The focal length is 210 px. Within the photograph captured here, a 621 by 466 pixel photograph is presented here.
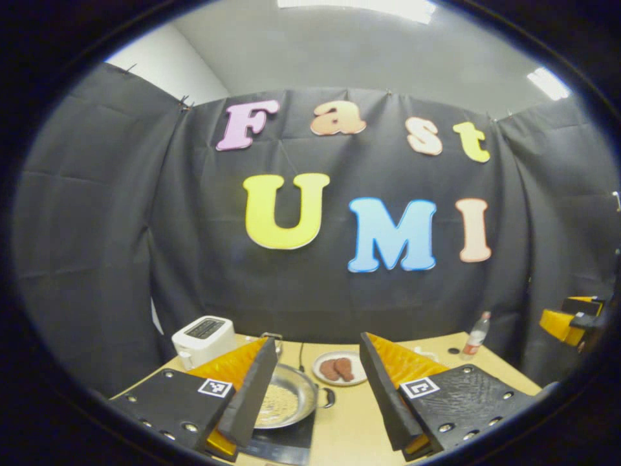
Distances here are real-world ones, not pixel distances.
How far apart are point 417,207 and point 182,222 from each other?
1021 millimetres

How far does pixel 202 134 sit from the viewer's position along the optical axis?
0.86 metres

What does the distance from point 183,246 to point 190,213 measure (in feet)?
0.57

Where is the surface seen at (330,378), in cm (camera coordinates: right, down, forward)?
(5.9, 51.3, 49.2)

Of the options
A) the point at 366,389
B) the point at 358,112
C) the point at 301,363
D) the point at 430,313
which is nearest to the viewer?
the point at 366,389

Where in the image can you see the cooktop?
(286, 440)

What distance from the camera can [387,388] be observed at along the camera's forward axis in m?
0.07

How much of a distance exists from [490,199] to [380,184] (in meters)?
0.60

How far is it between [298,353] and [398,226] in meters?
0.69

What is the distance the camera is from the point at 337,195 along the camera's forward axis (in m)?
0.80

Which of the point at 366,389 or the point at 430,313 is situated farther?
the point at 430,313

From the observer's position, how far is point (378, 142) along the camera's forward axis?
79.6 centimetres

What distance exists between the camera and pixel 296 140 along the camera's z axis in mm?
818

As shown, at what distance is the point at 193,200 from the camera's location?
2.682 ft

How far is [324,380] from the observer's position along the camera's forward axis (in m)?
0.48

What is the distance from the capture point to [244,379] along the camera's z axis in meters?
0.08

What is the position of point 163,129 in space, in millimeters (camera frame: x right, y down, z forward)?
(-854, -681, 823)

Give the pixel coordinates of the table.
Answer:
[351, 430]

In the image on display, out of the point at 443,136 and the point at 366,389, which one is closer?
the point at 366,389
